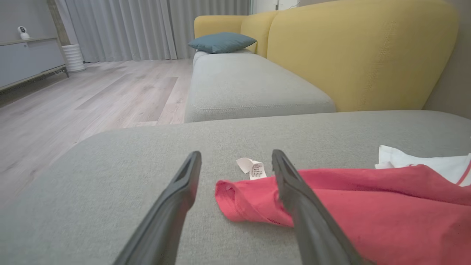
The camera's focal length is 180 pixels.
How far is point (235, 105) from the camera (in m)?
0.61
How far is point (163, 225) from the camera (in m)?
0.06
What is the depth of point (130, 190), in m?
0.25
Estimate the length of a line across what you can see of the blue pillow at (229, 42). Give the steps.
True span ≈ 65.6 cm
Edge pixels: (188, 44), (256, 41)
Span in the image = √((256 − 188)² + (44 − 41)²) = 68 px
